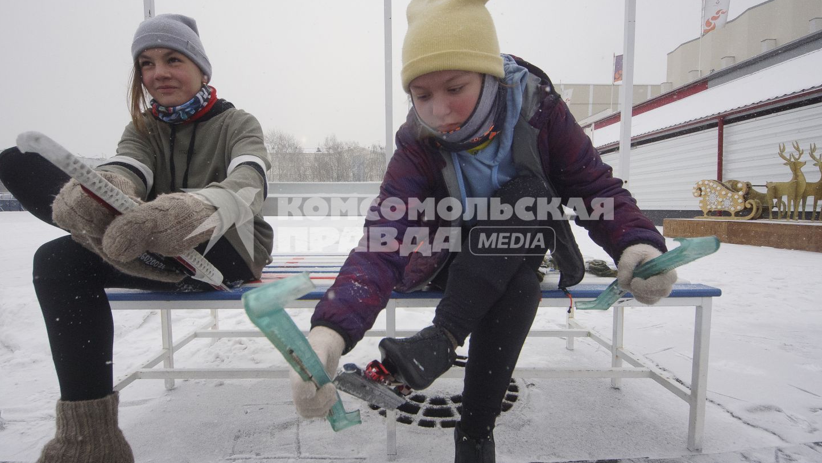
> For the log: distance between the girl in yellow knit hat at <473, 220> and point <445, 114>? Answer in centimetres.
My estimate is 22.9 centimetres.
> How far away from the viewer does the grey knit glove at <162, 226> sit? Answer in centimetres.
89.7 centimetres.
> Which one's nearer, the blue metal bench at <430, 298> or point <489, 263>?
It's point <489, 263>.
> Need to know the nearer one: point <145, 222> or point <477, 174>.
Point <145, 222>, it seems.
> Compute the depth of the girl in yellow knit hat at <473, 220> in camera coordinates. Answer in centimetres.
Roughly 109.5 centimetres.
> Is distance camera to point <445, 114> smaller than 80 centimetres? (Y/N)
N
